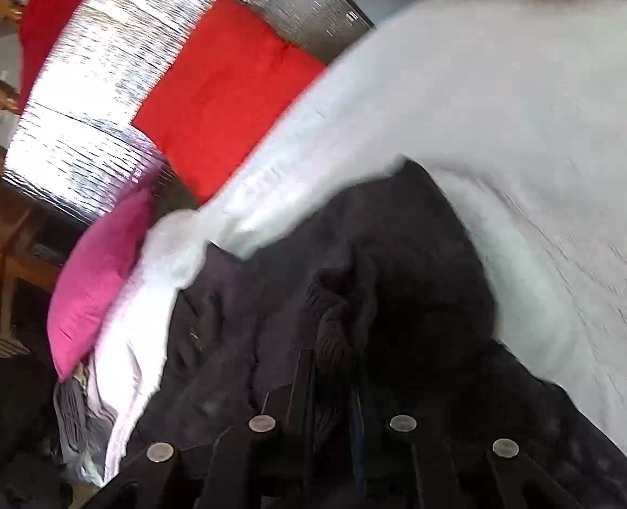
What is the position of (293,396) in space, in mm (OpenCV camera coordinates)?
(-6, 39, 87)

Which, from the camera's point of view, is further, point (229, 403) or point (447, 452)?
point (229, 403)

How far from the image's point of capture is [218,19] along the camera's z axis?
616mm

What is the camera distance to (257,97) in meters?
0.612

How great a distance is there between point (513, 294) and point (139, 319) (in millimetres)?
589

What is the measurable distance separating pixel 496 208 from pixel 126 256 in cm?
62.9

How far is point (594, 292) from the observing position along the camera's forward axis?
0.383ft

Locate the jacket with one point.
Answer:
[375, 268]

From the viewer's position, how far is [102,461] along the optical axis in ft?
1.843

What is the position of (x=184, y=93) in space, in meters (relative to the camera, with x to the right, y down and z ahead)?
(-0.302, -0.378, 0.674)

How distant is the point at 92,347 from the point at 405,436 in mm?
819

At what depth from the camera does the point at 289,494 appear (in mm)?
60

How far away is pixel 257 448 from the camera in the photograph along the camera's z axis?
0.065 m

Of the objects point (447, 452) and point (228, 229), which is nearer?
point (447, 452)

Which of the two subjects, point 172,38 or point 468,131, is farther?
point 172,38

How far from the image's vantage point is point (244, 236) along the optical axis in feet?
1.337

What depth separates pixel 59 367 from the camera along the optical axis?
1.981 ft

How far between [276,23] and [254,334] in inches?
30.40
